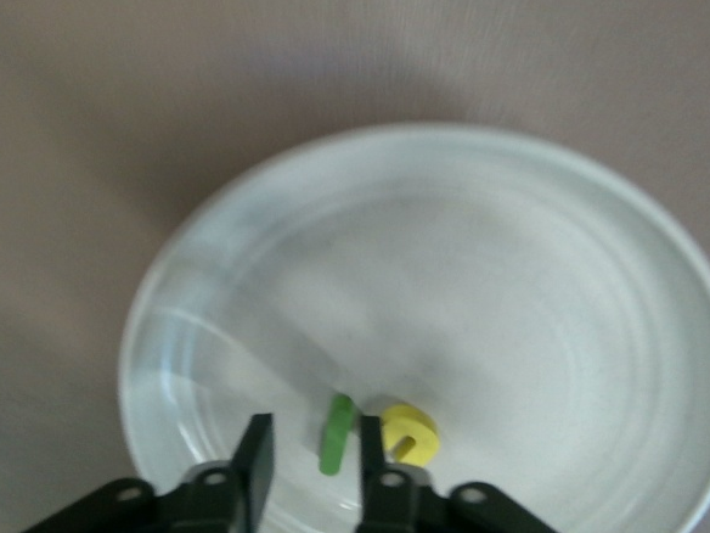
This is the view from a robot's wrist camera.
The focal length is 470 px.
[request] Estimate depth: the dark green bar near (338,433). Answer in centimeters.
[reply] 17 cm
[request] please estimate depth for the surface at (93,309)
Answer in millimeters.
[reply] 174 mm
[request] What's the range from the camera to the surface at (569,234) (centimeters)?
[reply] 15 cm
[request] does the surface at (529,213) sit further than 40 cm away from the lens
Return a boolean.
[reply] false
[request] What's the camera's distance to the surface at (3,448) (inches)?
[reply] 8 in
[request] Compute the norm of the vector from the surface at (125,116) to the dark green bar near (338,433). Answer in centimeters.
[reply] 13 cm
